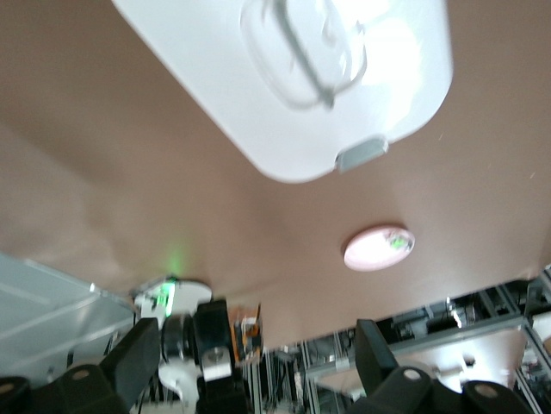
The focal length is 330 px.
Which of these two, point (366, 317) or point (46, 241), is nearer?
point (46, 241)

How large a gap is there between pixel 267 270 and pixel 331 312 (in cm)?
41.6

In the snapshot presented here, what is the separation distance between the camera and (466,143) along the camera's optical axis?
62.4 cm

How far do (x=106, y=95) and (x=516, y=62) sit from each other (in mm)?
612

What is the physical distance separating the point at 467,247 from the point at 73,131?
3.205 feet

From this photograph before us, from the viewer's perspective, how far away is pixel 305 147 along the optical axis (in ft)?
1.281

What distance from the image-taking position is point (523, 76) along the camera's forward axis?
0.526 meters

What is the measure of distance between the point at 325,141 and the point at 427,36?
0.460 ft

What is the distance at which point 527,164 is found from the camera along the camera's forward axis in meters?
0.692

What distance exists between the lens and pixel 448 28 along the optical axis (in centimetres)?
45.2

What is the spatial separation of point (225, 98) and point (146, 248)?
54.2cm

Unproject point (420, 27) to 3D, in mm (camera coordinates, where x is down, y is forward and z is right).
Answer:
(-165, 298, 128)

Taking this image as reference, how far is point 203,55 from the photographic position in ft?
0.971

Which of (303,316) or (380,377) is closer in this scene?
(380,377)

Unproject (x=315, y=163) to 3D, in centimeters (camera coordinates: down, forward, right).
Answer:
(-5.8, 41.1, 4.6)

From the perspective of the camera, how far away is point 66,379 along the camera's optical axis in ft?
0.335

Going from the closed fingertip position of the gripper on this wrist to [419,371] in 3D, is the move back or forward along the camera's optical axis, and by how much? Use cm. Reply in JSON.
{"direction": "back", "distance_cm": 5.9}

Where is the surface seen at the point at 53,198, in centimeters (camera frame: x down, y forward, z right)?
(-2.2, 61.3, -41.6)

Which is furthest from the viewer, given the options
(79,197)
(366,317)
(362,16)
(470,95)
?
(366,317)

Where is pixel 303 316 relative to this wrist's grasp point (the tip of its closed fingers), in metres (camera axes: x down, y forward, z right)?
(0.316, 1.032, 0.101)

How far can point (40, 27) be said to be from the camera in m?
0.399

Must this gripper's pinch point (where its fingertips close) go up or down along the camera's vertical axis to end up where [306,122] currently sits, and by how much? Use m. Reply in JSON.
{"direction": "up", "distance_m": 0.158}

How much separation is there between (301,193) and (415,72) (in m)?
0.375

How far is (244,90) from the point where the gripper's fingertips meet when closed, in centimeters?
24.3

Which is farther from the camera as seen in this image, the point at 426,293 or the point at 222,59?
the point at 426,293

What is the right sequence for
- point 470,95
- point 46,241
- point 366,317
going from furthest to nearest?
point 366,317 > point 46,241 > point 470,95

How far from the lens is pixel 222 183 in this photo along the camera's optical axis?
0.631 metres
